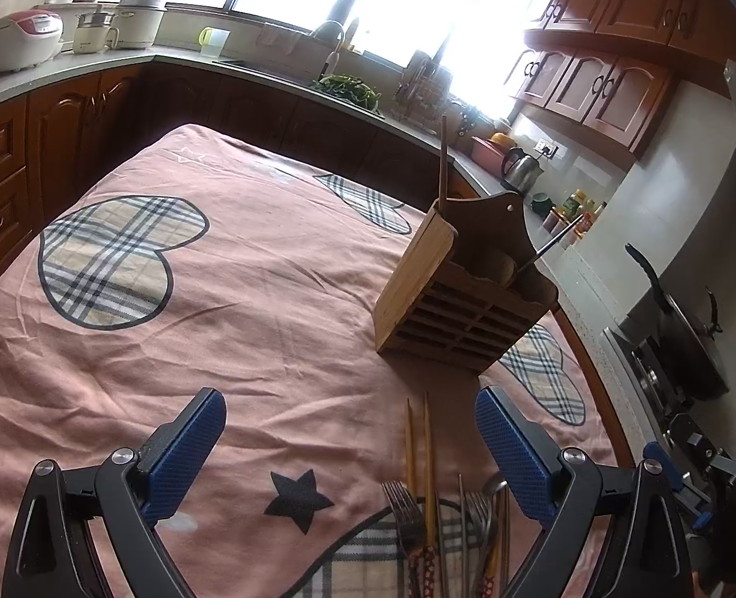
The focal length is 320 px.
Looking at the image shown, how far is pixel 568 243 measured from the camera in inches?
41.75

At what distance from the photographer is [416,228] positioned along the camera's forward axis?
589 mm

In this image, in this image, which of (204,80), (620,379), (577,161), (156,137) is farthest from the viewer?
(577,161)

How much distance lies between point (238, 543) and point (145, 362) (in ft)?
0.45

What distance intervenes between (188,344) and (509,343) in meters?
0.32

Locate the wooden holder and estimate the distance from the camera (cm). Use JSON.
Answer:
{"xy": [447, 289], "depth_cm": 27.0}

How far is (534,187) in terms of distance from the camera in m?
1.45

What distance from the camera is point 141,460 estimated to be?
6.2cm

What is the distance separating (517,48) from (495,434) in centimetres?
226.0

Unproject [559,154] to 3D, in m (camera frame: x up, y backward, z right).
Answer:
(0.776, -1.402, 1.052)

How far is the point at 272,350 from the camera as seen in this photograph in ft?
0.84

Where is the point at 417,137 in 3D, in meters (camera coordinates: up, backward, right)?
(0.695, -1.269, 0.223)

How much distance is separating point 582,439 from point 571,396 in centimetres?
8.1

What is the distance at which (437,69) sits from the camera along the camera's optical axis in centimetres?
137.1

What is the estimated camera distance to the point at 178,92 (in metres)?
1.00

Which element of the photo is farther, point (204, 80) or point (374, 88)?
point (374, 88)

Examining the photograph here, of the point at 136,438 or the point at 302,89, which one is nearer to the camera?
the point at 136,438

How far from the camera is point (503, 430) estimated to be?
0.09 m
